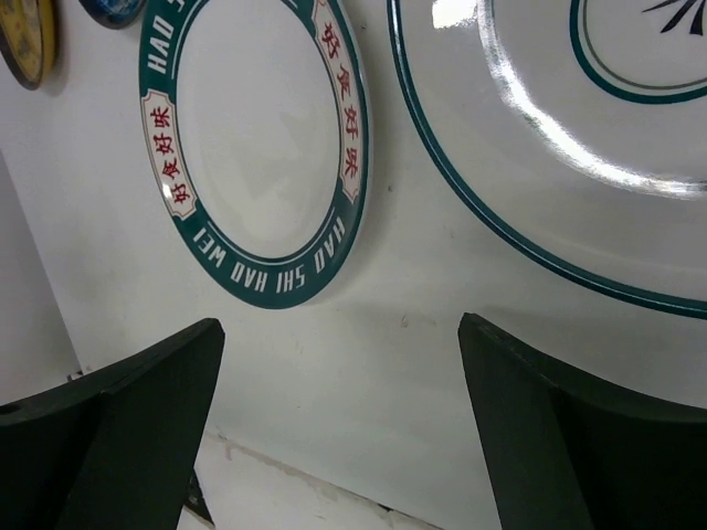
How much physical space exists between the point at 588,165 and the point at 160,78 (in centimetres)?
23.4

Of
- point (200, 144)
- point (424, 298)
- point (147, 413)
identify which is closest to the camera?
point (147, 413)

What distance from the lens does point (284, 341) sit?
26.6 centimetres

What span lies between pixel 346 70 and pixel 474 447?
166 mm

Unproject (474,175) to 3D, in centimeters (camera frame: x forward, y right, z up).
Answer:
(15.4, 4.2, 3.3)

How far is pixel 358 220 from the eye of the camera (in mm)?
176

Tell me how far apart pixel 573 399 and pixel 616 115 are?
0.088 meters

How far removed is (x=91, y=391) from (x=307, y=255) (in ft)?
0.455

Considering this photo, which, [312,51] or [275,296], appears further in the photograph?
[275,296]

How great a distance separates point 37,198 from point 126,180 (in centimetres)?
29.5

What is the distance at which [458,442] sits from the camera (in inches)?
7.72

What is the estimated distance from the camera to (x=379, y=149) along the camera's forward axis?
178 mm

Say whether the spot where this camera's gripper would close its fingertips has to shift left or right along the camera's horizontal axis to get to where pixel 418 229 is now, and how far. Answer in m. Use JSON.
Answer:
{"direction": "right", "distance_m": 0.031}

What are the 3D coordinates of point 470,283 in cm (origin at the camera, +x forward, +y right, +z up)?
(16.9, 4.4, -0.6)

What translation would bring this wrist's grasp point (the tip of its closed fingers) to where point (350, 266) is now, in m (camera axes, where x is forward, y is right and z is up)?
(0.060, 0.003, 0.020)

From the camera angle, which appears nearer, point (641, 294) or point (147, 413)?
point (147, 413)

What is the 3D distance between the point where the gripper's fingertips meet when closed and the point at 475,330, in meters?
0.046

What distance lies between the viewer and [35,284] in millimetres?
688

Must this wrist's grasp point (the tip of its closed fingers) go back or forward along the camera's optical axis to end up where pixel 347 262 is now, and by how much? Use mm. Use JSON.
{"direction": "forward", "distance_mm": 61}

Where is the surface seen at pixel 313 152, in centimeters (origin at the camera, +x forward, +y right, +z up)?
(20.5, -2.0, 5.4)

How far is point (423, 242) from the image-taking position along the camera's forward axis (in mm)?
178

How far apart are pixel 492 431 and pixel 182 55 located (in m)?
0.243

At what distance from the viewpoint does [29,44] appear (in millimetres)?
399

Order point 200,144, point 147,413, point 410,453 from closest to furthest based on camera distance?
point 147,413
point 410,453
point 200,144

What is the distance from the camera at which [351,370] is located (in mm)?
231

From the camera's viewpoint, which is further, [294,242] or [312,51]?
[294,242]

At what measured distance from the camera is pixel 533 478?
8.7 centimetres
